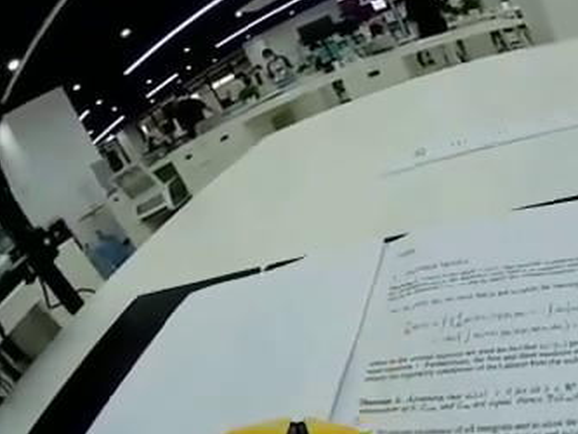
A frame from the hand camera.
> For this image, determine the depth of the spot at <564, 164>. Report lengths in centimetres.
20.7 cm
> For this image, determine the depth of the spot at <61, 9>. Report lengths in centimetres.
260.6 cm
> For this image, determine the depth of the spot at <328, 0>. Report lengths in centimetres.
568.5 cm
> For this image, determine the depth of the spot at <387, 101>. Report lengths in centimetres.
69.0 cm
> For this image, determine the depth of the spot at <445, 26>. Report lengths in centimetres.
357.9 cm
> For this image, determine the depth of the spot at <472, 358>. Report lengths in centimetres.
11.4 cm
